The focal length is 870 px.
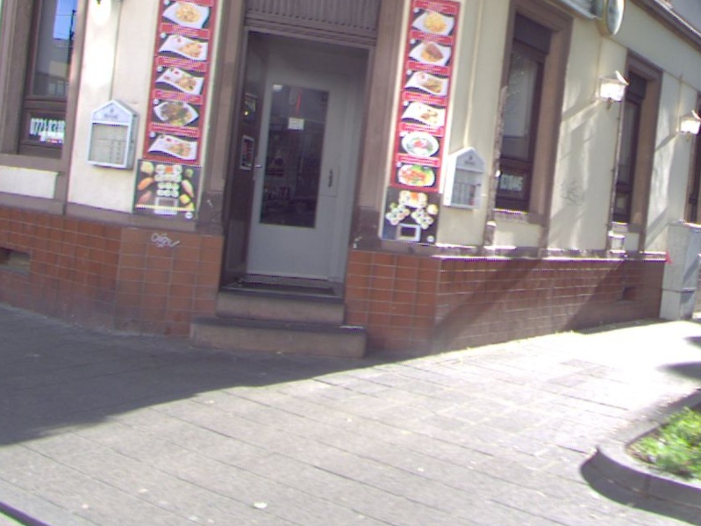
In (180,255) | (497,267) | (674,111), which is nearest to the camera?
(180,255)

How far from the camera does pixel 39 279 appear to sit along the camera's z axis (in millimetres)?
8065

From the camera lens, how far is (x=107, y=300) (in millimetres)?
7459

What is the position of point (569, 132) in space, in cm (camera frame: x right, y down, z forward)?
(249, -143, 954)

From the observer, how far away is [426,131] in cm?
761

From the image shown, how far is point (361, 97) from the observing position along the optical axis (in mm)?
8983

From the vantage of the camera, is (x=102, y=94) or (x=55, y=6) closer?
(x=102, y=94)

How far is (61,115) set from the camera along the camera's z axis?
8366mm

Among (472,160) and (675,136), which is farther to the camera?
(675,136)

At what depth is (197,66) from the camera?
7.38 meters

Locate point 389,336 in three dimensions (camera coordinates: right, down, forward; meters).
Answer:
(0.36, 0.61, 7.62)

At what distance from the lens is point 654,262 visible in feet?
39.4

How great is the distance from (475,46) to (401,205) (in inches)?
63.7

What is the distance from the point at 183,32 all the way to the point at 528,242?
13.2 ft

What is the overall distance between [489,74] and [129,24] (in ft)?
10.4

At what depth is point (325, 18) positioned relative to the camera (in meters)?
7.56

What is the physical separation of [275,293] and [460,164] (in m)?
2.00

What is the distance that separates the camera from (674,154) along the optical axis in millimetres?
12379

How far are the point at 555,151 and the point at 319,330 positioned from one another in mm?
3557

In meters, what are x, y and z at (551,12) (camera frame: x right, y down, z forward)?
(2.12, -2.54, 8.84)

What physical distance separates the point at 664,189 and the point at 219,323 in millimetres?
7592

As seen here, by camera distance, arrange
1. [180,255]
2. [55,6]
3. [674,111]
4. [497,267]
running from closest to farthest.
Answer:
[180,255] → [497,267] → [55,6] → [674,111]

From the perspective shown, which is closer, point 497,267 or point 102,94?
point 102,94
